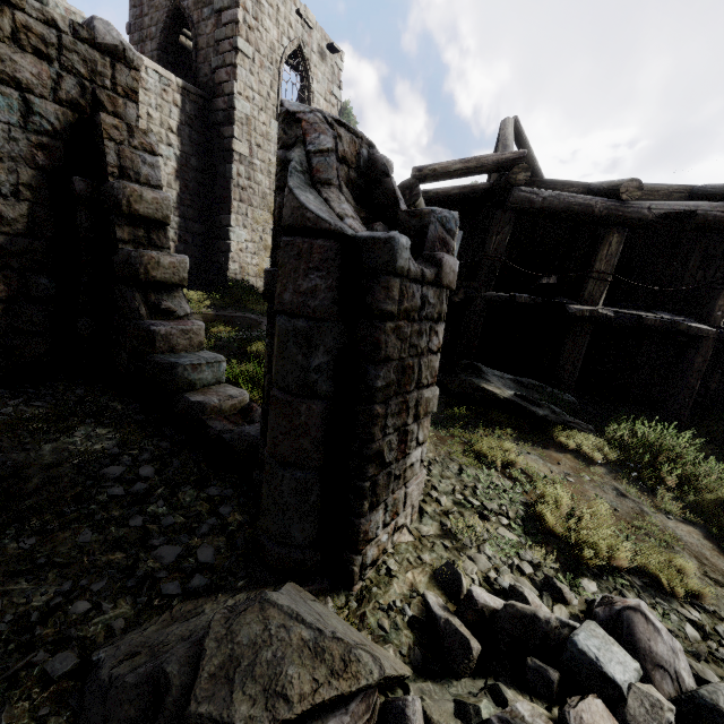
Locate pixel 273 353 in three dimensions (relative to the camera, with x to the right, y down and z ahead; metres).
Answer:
(-0.84, -0.08, 3.41)

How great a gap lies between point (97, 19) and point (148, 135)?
5.41 ft

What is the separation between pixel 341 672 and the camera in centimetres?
200

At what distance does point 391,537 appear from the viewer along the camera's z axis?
3646 millimetres

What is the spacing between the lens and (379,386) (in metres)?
2.83

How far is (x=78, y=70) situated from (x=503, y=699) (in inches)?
343

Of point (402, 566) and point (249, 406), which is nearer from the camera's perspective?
point (402, 566)

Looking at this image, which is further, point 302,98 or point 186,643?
point 302,98

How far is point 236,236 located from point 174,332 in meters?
8.79

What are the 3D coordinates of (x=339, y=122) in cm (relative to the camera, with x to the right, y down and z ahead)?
(-21, -224, 339)

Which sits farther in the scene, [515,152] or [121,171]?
[515,152]

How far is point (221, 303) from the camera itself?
1165 cm

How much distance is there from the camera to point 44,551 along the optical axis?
297cm

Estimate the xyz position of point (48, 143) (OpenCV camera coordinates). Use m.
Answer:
(-4.47, -3.12, 5.16)

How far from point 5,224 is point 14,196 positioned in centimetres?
41

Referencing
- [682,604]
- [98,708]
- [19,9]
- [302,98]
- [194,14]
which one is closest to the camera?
[98,708]

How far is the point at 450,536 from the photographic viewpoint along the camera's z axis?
4.01 metres

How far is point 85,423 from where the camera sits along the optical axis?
464cm

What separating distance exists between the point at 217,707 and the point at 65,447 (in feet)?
12.1

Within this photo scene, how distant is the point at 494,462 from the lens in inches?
219

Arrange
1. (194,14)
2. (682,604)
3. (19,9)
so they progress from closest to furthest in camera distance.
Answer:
(682,604) < (19,9) < (194,14)

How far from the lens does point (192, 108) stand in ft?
39.4

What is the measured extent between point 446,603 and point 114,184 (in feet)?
21.6
